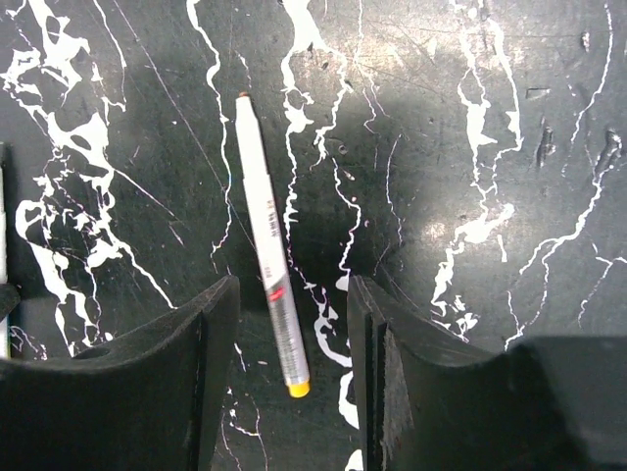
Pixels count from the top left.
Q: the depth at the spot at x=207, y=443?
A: The estimated depth of the spot at x=207, y=443 from the camera is 10.1 centimetres.
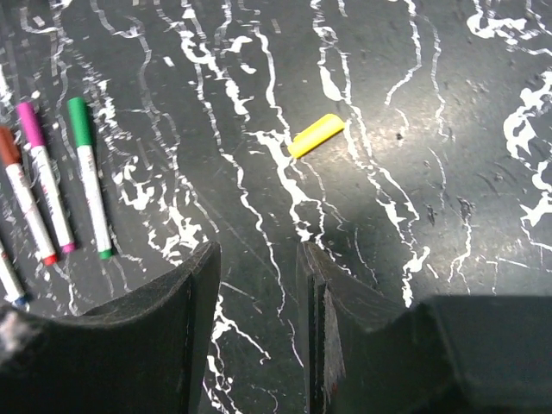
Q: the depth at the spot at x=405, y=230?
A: The estimated depth of the spot at x=405, y=230 from the camera is 23.7 centimetres.
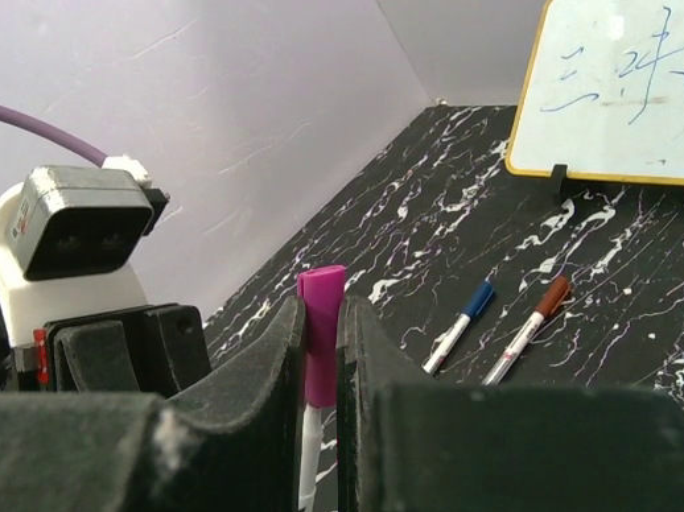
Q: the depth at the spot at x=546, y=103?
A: The estimated depth of the spot at x=546, y=103 from the camera is 54.3 centimetres.
